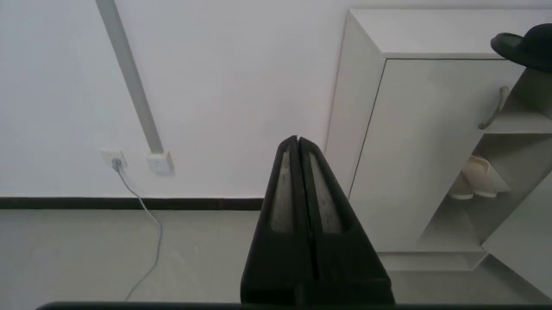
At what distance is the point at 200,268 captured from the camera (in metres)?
0.895

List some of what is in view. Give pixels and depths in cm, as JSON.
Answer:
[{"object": "shelf", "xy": [522, 125], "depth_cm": 60.9}]

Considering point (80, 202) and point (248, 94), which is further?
point (80, 202)

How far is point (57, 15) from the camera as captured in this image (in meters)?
0.608

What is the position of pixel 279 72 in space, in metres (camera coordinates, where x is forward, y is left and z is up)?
(0.698, -0.013, 0.212)

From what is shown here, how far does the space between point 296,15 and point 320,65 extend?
12.9 centimetres

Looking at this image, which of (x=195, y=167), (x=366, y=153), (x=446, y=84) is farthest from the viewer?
(x=195, y=167)

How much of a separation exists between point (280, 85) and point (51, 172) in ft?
2.690

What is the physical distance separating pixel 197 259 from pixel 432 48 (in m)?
0.853

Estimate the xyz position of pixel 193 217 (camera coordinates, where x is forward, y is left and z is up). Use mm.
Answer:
(1031, 295, -215)

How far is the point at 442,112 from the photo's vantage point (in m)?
0.478

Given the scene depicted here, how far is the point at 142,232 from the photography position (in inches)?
38.83

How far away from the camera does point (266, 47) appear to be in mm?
658

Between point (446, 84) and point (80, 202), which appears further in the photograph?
point (80, 202)

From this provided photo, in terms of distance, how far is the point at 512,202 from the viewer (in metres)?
0.717

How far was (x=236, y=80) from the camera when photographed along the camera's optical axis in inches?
28.04

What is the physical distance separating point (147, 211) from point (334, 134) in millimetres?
730

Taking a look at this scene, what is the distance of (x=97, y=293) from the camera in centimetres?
84.2
